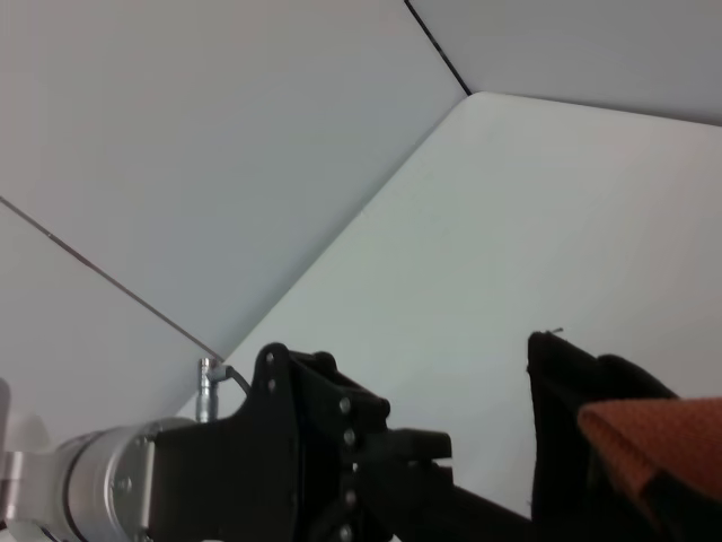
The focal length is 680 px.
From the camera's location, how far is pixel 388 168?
29.60 inches

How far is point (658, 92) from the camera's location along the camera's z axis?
0.523 m

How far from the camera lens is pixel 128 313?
666 millimetres

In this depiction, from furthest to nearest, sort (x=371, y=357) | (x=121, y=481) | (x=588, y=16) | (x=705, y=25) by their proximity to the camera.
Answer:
(x=371, y=357) > (x=588, y=16) > (x=705, y=25) > (x=121, y=481)

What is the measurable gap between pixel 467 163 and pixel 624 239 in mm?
221

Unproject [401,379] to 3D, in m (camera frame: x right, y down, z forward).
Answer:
(0.026, 0.086, 0.545)

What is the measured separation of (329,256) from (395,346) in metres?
0.183

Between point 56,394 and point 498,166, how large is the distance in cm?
47.3

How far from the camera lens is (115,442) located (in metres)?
0.271

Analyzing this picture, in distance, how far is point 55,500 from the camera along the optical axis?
278mm

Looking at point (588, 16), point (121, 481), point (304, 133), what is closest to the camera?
point (121, 481)

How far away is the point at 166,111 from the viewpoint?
24.43 inches

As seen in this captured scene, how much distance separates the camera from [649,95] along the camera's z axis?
53.6cm

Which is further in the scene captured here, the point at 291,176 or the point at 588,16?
the point at 291,176

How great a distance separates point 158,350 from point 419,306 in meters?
0.284

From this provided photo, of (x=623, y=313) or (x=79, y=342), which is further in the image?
(x=79, y=342)

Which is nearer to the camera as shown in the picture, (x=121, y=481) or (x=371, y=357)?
(x=121, y=481)

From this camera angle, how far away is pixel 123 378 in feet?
2.259

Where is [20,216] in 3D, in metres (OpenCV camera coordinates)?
(-0.298, -0.048, 0.591)

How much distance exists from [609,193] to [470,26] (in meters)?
0.222

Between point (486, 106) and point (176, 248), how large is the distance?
349 mm

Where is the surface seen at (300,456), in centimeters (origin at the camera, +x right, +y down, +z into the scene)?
(-1.9, 5.2, 19.2)

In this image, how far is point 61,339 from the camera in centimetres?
64.5
